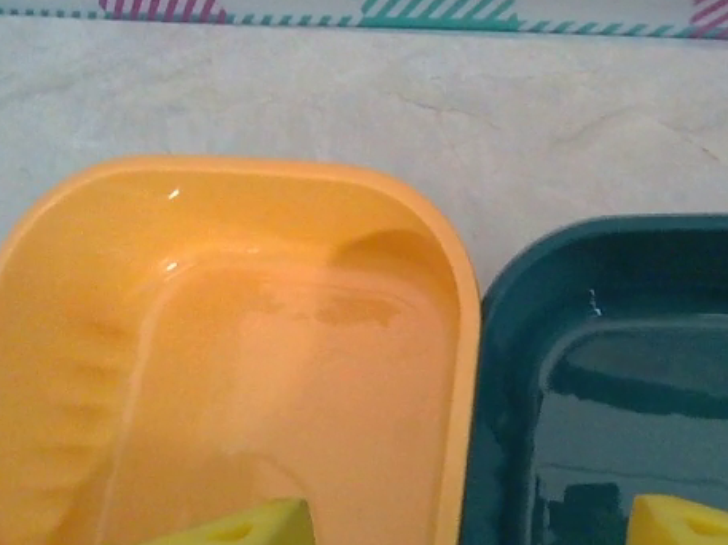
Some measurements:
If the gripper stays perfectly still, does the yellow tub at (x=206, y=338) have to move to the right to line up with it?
Yep.
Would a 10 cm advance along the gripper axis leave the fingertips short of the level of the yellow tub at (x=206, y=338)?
Yep.
